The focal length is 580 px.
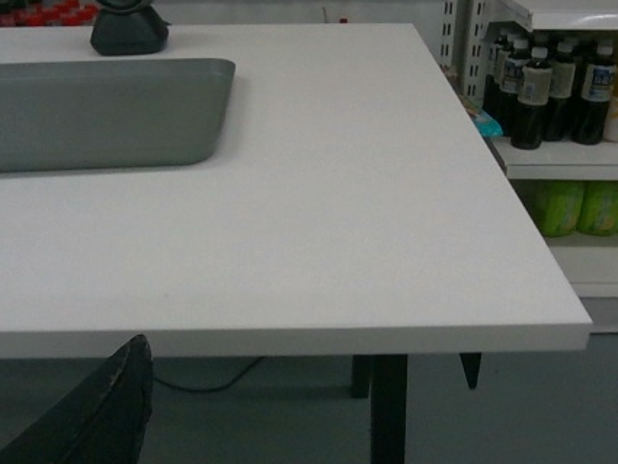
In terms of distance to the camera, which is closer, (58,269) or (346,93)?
(58,269)

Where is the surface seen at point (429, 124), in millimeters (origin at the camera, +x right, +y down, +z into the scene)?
(115, -103, 545)

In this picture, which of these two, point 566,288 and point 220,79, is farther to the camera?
point 220,79

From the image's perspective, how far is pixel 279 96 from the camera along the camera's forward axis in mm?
621

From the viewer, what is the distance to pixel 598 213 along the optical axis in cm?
136.9

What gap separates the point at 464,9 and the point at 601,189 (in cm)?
54.0

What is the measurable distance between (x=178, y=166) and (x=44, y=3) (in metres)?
1.14

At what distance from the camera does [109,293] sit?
0.34 meters

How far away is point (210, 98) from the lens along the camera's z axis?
0.61 metres

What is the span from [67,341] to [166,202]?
13.8 cm

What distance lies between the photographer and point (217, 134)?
49.4 centimetres

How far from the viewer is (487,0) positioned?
1.34 m

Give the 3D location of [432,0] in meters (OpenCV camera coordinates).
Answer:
(0.293, -0.551, 1.347)

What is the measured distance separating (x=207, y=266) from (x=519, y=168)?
963mm

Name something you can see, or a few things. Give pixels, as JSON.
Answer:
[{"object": "tray", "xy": [32, 114]}]

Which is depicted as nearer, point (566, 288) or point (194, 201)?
point (566, 288)

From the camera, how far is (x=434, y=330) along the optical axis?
12.25 inches

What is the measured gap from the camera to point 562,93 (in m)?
1.21
